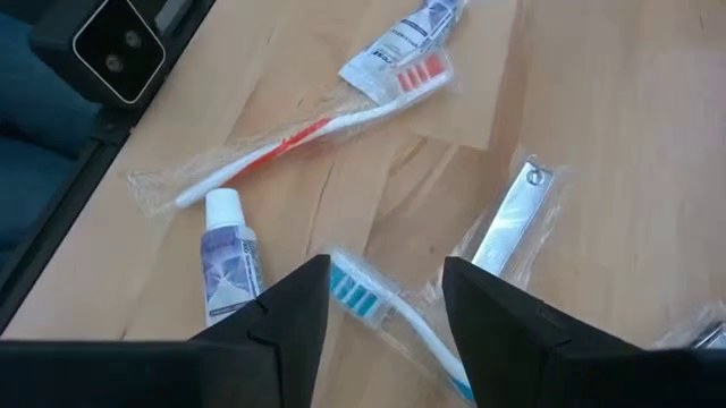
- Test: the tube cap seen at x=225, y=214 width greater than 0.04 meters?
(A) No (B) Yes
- A
